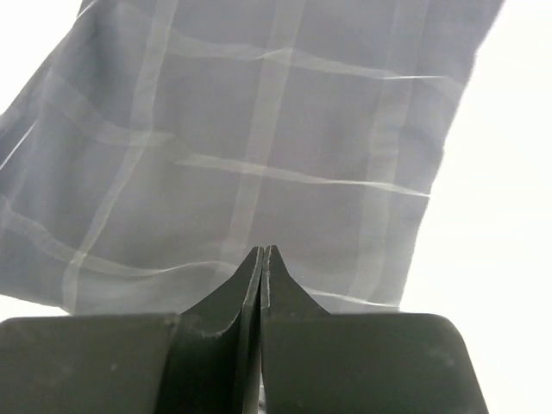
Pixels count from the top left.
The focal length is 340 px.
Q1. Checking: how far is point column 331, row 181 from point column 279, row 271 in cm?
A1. approx. 17.1 cm

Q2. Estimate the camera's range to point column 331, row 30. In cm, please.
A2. approx. 27.7 cm

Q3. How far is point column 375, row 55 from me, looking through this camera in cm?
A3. approx. 27.8 cm

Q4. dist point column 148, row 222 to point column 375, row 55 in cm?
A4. approx. 22.6 cm

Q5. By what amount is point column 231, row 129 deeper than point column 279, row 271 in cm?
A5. approx. 16.5 cm

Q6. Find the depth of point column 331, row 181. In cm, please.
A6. approx. 27.0 cm

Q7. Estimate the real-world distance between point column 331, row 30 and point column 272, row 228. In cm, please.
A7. approx. 16.8 cm

